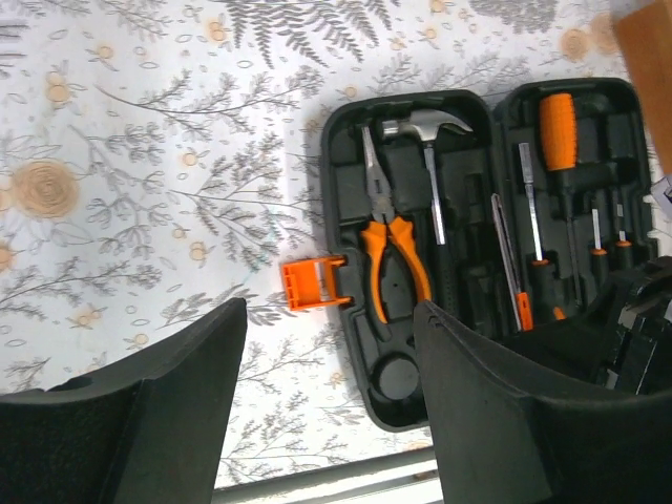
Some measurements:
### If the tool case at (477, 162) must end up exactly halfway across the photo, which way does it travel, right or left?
left

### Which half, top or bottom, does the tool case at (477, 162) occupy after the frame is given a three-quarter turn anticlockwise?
bottom

